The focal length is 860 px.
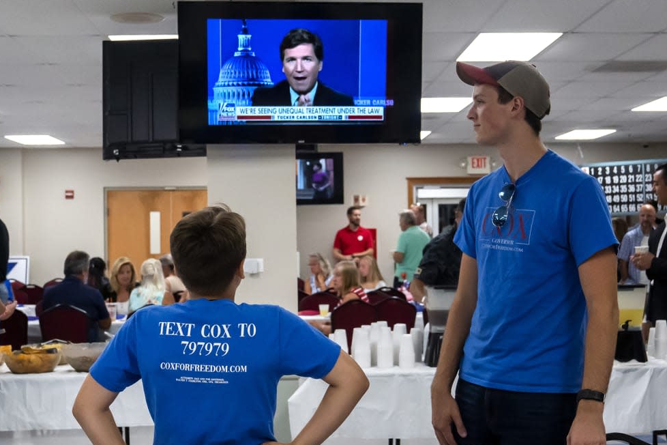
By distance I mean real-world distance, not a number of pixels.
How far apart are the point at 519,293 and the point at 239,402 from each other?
727mm

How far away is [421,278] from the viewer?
460 centimetres

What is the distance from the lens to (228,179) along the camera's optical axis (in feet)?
17.9

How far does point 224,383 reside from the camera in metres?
1.77

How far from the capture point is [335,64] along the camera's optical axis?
4923 mm

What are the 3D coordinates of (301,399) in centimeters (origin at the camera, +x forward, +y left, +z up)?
(383, 15, -79)

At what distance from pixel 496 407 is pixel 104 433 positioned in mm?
920

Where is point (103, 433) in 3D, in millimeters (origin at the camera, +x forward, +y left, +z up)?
(1772, 479, -439)

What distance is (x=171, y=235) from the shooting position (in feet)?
6.12

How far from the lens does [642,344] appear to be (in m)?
3.95

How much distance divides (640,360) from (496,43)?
11.0 ft

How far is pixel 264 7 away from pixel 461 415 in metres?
3.22

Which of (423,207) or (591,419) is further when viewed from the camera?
(423,207)

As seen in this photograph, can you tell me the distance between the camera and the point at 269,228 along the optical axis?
216 inches

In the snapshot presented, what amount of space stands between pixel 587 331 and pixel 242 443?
2.68 feet

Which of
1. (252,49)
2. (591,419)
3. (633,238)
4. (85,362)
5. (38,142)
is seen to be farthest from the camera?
(38,142)

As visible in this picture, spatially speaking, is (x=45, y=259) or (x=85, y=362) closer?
(x=85, y=362)

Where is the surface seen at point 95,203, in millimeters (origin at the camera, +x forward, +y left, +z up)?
(13508, 3768, 307)

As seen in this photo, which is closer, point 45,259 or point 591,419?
point 591,419

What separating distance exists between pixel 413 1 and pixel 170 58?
1601 mm

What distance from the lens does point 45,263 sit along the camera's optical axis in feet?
44.1

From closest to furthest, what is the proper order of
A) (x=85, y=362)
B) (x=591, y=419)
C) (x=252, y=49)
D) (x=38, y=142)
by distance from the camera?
1. (x=591, y=419)
2. (x=85, y=362)
3. (x=252, y=49)
4. (x=38, y=142)

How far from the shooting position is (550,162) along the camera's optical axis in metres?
2.12
